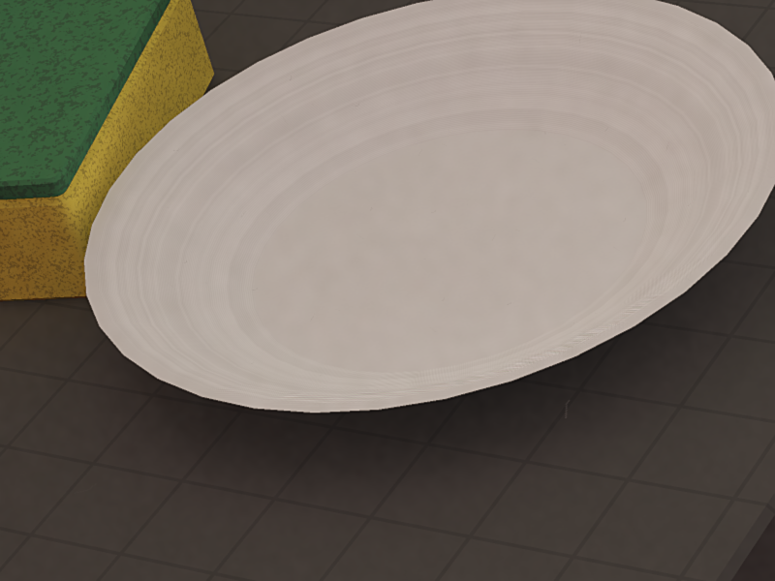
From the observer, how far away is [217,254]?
0.88 metres

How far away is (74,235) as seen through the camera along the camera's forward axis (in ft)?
2.90

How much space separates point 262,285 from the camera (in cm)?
87.4

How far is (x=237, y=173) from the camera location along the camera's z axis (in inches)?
35.65

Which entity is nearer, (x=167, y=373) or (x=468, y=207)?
(x=167, y=373)

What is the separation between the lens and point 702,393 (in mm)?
799

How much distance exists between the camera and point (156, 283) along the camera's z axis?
0.87m

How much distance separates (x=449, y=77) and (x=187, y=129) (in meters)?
0.07

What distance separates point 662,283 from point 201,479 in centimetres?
12.2

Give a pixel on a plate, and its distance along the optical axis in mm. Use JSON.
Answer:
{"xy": [433, 201], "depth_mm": 886}

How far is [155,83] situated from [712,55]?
0.16m

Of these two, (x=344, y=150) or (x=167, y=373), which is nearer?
(x=167, y=373)

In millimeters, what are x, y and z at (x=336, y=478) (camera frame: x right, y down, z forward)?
(-12, 45, 807)

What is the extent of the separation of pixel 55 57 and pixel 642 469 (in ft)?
0.76

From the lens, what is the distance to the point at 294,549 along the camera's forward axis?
789 millimetres

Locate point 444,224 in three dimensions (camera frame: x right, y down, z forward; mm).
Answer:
(15, -17, 877)

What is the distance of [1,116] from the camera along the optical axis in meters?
0.91
